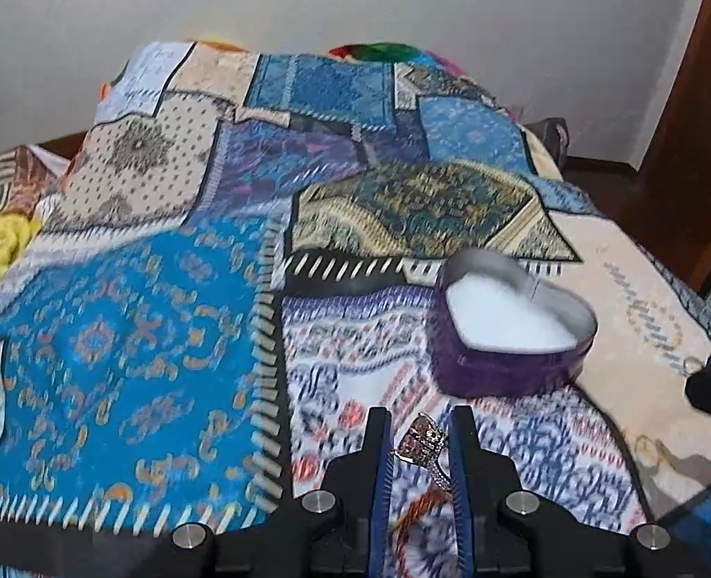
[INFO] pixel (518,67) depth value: 1.50m
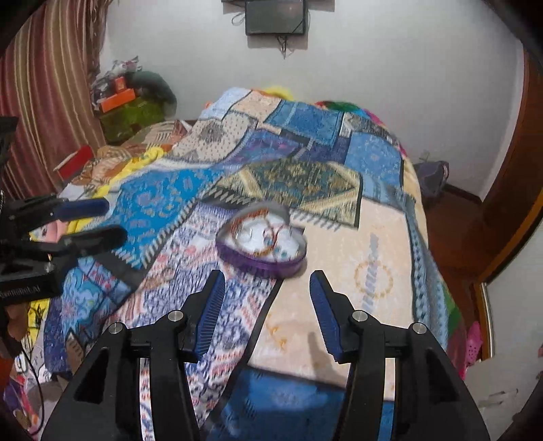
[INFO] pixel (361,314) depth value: 0.07m
